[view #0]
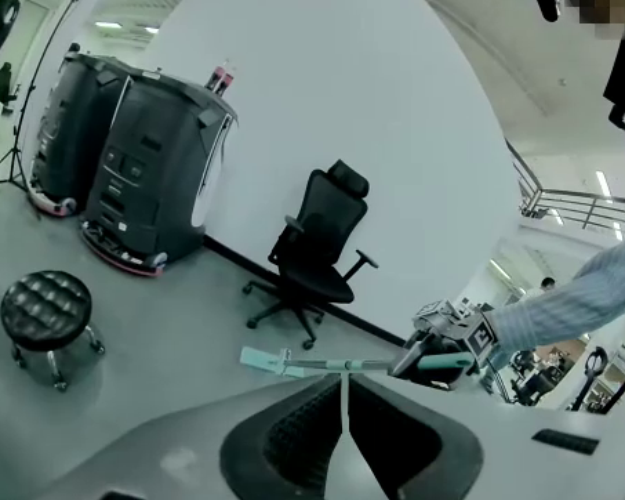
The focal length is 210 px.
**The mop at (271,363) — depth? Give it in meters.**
1.02

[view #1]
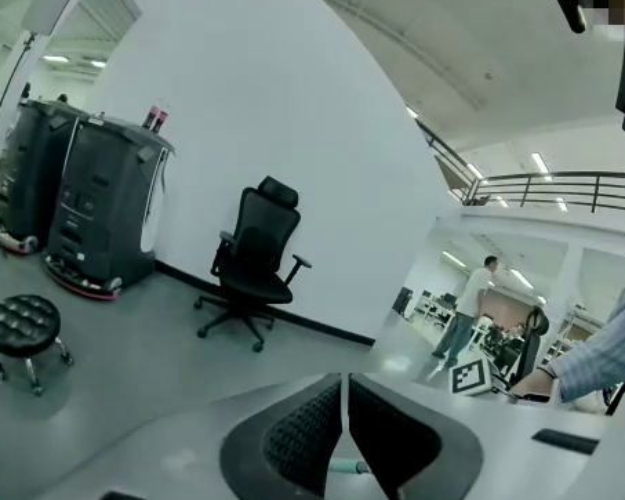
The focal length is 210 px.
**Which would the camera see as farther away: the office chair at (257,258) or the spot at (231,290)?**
office chair at (257,258)

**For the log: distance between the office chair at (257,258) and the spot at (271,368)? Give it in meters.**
0.85

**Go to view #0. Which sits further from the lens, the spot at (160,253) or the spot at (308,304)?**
spot at (308,304)

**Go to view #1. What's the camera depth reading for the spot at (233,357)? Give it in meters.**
1.21

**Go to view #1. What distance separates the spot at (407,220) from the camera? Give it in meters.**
2.00

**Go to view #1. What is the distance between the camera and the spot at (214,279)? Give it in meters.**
1.85

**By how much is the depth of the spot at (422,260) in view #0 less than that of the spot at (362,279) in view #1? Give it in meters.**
0.34

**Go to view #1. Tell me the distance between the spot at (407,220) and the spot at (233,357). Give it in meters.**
1.95

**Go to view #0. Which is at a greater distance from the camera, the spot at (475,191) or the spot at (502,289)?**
spot at (502,289)

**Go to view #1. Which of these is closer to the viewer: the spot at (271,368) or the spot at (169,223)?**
spot at (271,368)

